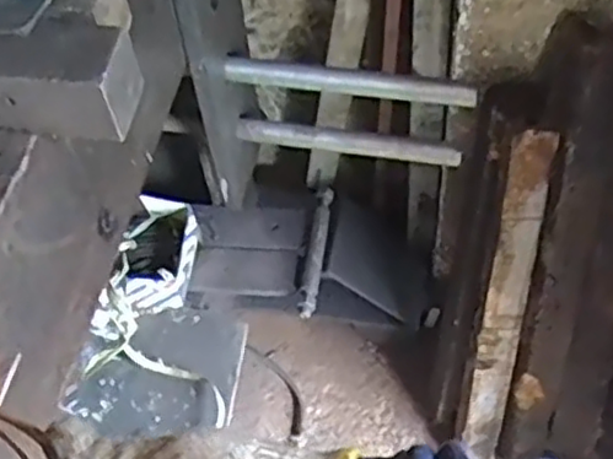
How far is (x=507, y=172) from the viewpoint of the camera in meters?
0.952

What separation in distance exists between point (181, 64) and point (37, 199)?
29.4cm

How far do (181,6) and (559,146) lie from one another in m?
0.464

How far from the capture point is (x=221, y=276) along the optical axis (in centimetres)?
107.4

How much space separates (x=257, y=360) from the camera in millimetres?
1409

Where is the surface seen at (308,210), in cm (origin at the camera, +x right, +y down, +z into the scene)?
(0.4, -2.7, 112.3)

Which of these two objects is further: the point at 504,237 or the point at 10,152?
the point at 504,237

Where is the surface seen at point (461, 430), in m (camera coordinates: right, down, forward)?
(0.238, 0.309, 1.226)

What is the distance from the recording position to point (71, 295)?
0.580 m

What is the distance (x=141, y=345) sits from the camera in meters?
1.043

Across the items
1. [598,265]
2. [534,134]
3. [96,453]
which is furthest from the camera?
[598,265]

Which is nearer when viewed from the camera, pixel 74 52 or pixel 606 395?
pixel 74 52

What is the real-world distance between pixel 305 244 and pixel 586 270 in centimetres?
37.6

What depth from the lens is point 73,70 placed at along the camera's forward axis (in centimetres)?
45.8

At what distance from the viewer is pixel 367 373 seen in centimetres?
138.8

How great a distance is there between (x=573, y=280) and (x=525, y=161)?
21.3 centimetres

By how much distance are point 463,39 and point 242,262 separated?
1.324ft

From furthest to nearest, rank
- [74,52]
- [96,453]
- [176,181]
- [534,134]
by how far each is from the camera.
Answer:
[176,181] → [534,134] → [74,52] → [96,453]

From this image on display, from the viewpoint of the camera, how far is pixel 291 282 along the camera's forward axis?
1.048 meters

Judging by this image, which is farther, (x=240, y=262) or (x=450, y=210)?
(x=450, y=210)

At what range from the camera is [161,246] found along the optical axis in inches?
41.93

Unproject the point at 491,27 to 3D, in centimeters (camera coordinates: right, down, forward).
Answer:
(21.7, -23.7, 93.2)

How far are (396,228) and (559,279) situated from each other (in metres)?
0.390
